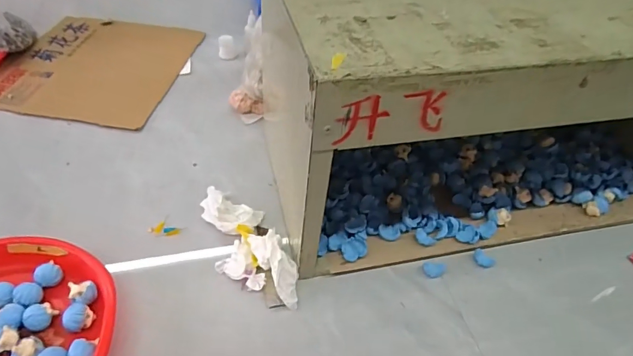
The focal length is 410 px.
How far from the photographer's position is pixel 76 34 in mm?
842

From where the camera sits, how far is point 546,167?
619 mm

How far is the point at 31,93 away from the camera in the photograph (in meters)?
0.706

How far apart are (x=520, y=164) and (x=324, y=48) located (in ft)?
1.400

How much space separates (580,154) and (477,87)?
0.397 metres

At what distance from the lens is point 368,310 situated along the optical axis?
484 millimetres

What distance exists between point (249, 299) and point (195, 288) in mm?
66

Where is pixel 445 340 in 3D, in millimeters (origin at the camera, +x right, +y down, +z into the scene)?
(145, 183, 466)

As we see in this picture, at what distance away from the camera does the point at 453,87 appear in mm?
342

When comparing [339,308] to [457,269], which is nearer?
[339,308]

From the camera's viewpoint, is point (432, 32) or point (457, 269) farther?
point (457, 269)

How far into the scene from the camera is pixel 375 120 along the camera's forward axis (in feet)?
1.137

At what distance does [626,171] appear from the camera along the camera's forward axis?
2.026 feet

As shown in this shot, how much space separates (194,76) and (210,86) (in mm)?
47

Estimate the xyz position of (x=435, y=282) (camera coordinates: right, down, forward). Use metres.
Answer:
(0.147, 0.129, 0.514)

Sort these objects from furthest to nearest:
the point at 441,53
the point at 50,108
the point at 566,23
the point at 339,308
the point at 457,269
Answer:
the point at 50,108, the point at 457,269, the point at 339,308, the point at 566,23, the point at 441,53

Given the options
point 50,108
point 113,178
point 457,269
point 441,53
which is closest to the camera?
point 441,53

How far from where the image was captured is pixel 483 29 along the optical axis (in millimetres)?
381

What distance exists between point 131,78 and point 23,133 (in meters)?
0.200

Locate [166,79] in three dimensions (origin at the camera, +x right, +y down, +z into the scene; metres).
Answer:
(-0.279, -0.183, 0.767)

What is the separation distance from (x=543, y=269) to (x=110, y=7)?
3.413 ft

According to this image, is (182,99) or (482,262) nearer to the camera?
(482,262)

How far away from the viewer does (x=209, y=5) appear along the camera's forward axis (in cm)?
89.3
